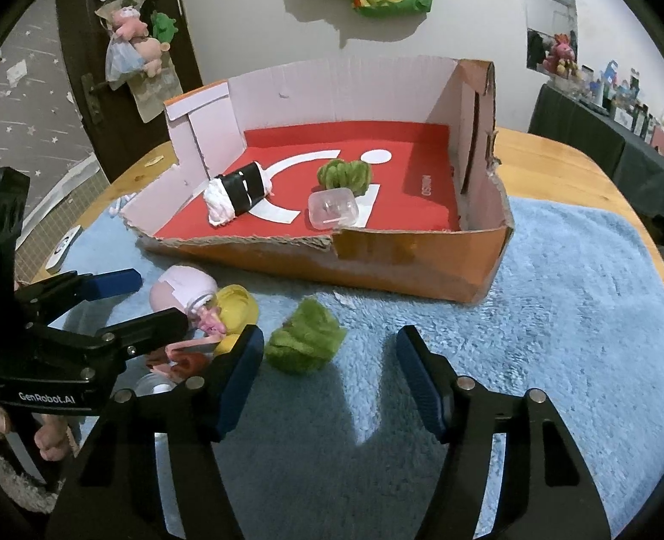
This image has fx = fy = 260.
measured depth of the spot at <353, 381>: 11.6 centimeters
the spot at <243, 199> to the spot at <432, 150> dist: 19.7 centimeters
front-most of the spot at <216, 162>, the spot at <243, 199>: The spot at <243, 199>
3D dist the spot at <387, 471> to the spot at <216, 162>: 32.9 centimeters
less depth (the spot at <348, 182> vs the spot at <387, 471>): The spot at <387, 471>
d(the spot at <353, 381>, the spot at <382, 243>): 6.5 centimeters
farther from camera (the spot at <382, 243> vs the spot at <432, 150>): The spot at <432, 150>
